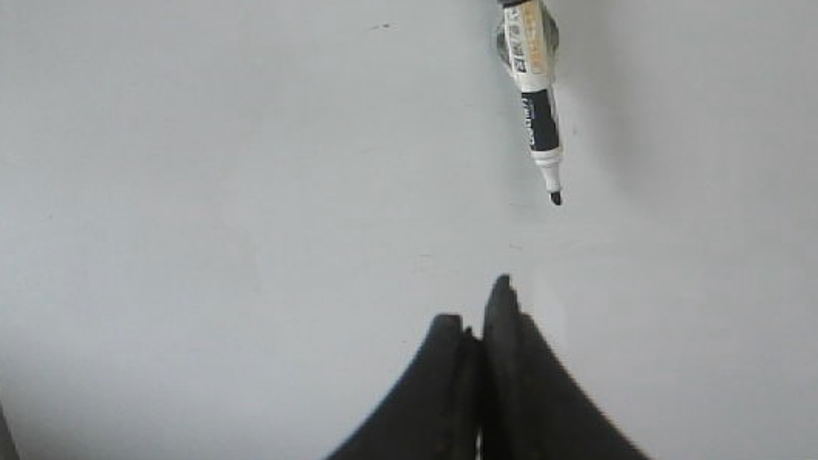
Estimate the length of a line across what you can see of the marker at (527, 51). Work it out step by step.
Actual span ≈ 2.4 cm
Opposite edges: (501, 54), (555, 48)
Span in pixels = √((555 − 501)² + (54 − 48)²) = 54 px
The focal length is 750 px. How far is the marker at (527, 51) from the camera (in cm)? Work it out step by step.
Depth = focal length × actual span ÷ span in pixels = 750 × 2.4 ÷ 54 = 33.3 cm
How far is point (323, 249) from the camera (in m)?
0.397
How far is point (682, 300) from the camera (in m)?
0.416
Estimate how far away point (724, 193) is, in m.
0.390
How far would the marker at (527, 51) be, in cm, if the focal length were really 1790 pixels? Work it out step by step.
Depth = focal length × actual span ÷ span in pixels = 1790 × 2.4 ÷ 54 = 79.6 cm
